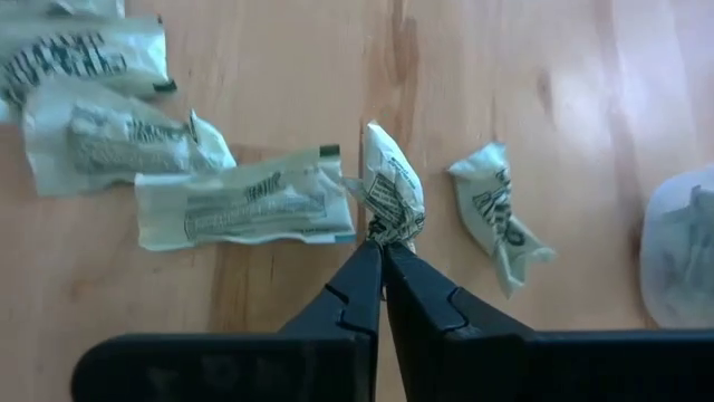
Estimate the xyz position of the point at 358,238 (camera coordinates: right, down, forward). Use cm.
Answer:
(0.1, 1.2, 12.1)

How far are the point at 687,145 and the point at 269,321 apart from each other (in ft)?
0.689

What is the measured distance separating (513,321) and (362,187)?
0.188 ft

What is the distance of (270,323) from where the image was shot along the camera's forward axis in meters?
0.108

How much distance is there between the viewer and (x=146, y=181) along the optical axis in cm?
10.1

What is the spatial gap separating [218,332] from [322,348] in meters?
0.080

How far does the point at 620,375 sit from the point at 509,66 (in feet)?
0.482

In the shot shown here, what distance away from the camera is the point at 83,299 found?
0.316 feet

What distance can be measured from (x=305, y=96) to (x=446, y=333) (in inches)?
3.76

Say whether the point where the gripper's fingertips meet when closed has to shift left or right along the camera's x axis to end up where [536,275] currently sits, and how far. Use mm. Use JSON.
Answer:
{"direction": "right", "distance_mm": 58}

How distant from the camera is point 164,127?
4.01 inches

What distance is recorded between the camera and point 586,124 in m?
0.161

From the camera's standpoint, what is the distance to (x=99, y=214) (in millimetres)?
102

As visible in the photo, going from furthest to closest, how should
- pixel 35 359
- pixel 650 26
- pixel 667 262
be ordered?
pixel 650 26, pixel 667 262, pixel 35 359

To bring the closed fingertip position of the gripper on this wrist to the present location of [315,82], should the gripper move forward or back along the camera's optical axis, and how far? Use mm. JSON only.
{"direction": "forward", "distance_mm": 21}

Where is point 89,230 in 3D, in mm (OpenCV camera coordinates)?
(-74, 8, 101)

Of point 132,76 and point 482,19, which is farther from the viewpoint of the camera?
point 482,19

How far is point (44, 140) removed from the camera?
0.306 feet

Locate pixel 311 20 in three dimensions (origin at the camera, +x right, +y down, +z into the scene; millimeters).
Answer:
(-16, -67, 135)

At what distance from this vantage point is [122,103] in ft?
0.334

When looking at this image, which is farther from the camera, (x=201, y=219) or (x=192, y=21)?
(x=192, y=21)

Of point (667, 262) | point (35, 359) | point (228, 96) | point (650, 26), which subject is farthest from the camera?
point (650, 26)

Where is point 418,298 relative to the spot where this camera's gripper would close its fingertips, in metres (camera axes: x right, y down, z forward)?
(0.002, 0.000, -0.038)

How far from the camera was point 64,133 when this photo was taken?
0.311ft

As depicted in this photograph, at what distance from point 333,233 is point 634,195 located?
5.45 inches

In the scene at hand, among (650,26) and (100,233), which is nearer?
(100,233)

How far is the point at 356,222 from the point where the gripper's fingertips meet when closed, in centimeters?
1.9
